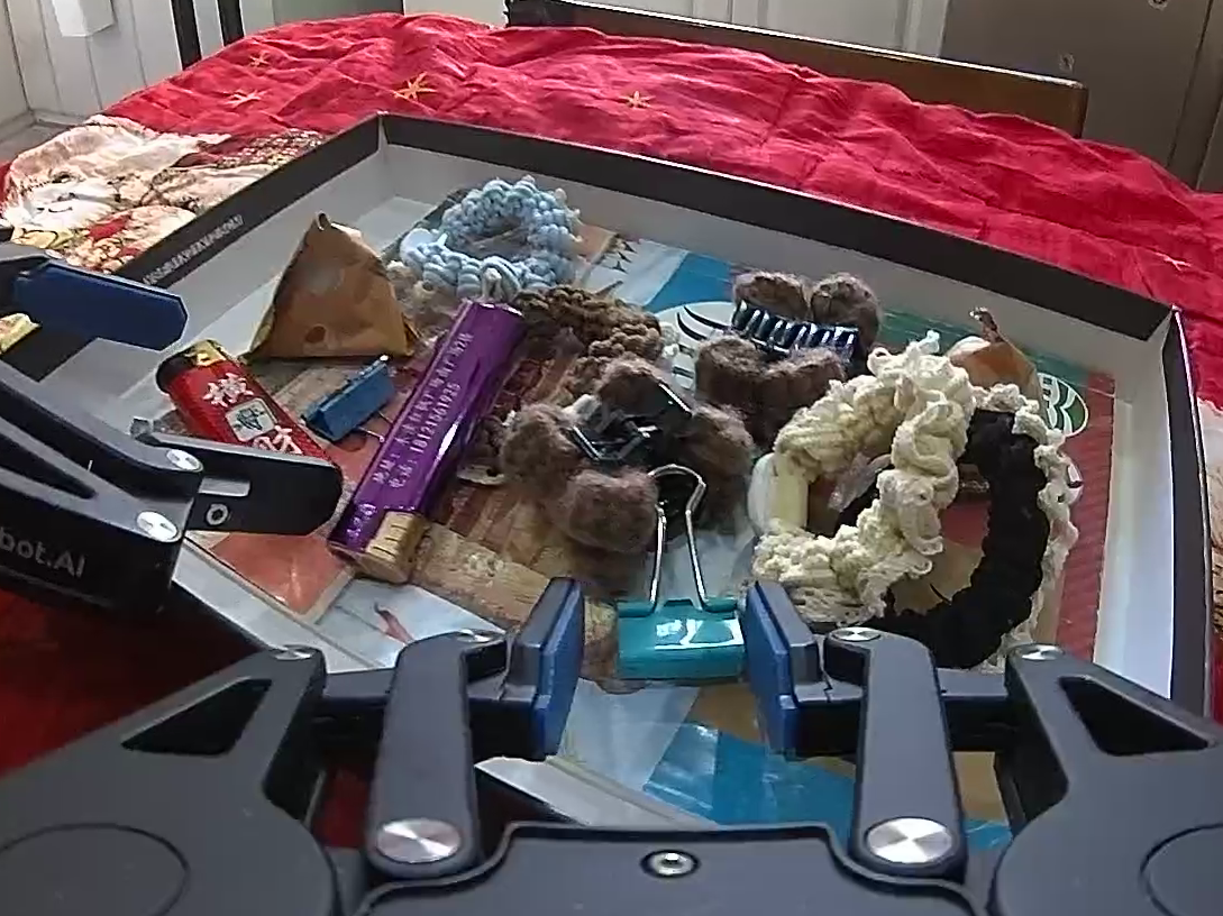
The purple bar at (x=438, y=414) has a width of 1.9 centimetres.
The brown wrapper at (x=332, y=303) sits 24.2 centimetres from the camera.
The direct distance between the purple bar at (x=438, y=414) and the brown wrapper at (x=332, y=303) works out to 6.6 centimetres.
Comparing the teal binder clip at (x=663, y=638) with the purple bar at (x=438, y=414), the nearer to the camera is the teal binder clip.
